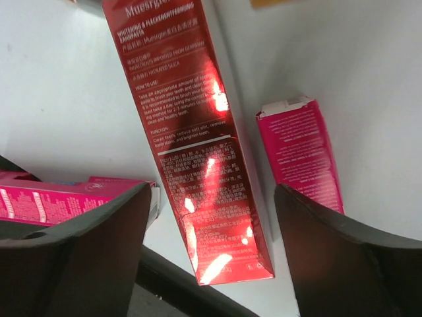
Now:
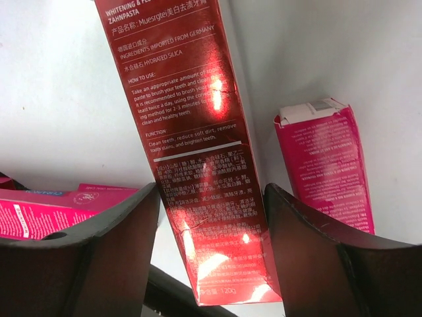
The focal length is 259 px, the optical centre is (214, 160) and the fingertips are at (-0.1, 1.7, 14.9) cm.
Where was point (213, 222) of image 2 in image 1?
[209, 206]
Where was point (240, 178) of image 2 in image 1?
[231, 166]
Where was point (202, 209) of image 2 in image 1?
[199, 194]
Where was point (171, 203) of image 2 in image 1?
[173, 190]
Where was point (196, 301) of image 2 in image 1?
[196, 280]
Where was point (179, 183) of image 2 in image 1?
[179, 172]
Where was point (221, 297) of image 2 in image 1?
[219, 276]
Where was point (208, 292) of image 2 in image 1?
[207, 271]
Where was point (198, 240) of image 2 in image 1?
[197, 222]
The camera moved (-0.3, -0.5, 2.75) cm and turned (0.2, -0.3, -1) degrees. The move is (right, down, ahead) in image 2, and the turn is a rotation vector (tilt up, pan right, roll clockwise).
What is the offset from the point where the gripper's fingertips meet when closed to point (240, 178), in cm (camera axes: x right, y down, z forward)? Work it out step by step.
Same point in image 1: (231, 166)
Lens distortion: small
Without the rotation = (231, 166) rotated by (-0.2, 0.3, 1) degrees = (232, 167)
Parallax in y = 167 - 178 = -11 px
Pixels from centre = 167 - 160 = 7 px
Depth = (focal length · move down - pixels from centre · move ahead) / parallax = (259 · (-0.5) - 7 · 2.75) / (-11) = (-129.5 - 19.25) / (-11) = -148.75 / (-11) = 13.5 cm
Right of the camera = (x - centre x) · depth / focal length = (240 - 214) · 13.5 / 259 = 1.4 cm
Down from the camera = (y - centre y) · depth / focal length = (178 - 160) · 13.5 / 259 = 0.9 cm
Offset = (right, down, depth) - fingertips = (1.4, 0.9, 13.5) - (-0.1, 1.7, 14.9) = (1.5, -0.8, -1.4) cm
Would closing now pinch that exact spot? maybe
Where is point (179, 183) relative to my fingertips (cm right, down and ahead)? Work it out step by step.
Same point in image 1: (179, 172)
Lens distortion: small
Without the rotation = (179, 172) rotated by (-0.2, 0.3, 1) degrees = (180, 172)
Parallax in y = 172 - 183 = -11 px
Pixels from centre = 172 - 160 = 12 px
Depth = (focal length · move down - pixels from centre · move ahead) / parallax = (259 · (-0.5) - 12 · 2.75) / (-11) = (-129.5 - 33) / (-11) = -162.5 / (-11) = 14.8 cm
Right of the camera = (x - centre x) · depth / focal length = (179 - 214) · 14.8 / 259 = -2.0 cm
Down from the camera = (y - centre y) · depth / focal length = (183 - 160) · 14.8 / 259 = 1.3 cm
Offset = (right, down, depth) - fingertips = (-2.0, 1.3, 14.8) - (-0.1, 1.7, 14.9) = (-1.9, -0.4, -0.1) cm
Would closing now pinch that exact spot? yes
